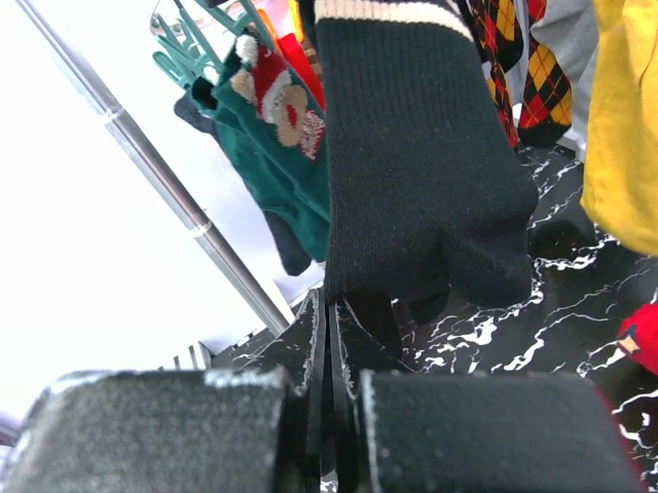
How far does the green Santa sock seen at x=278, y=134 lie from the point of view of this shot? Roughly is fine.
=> about 269 millimetres
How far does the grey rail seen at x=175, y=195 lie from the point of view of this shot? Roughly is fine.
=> about 348 millimetres
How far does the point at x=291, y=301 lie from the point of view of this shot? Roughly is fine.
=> about 651 millimetres
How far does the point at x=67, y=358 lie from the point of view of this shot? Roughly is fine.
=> about 596 millimetres
